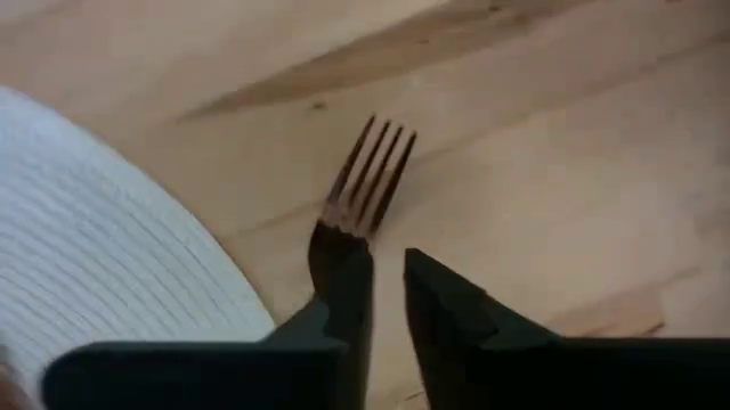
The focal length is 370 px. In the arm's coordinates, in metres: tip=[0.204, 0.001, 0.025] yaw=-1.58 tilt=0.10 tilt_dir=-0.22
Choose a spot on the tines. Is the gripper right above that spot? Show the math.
Tines: pixel (371, 171)
Where the gripper would land: (390, 228)
Error right in the picture ≈ -0.008 m
Error up in the picture ≈ 0.022 m
Picture right, in the arm's axes = (cos(yaw), sin(yaw)) = (cos(-1.58), sin(-1.58)) = (-0.009, -1.000)
Picture up, in the arm's axes = (-sin(yaw), cos(yaw)) = (1.000, -0.009)
Move = error right × picture right + error up × picture up = -0.008 × (-0.009, -1.000) + 0.022 × (1.000, -0.009) = (0.022, 0.008) m
New position = tip + move = (0.204, 0.001) + (0.022, 0.008) = (0.226, 0.009) m
Distance to move = √(0.022² + 0.008²) = 0.023 m
Lined up (within 0.02 m)? 0.023 ≥ 0.02, so no
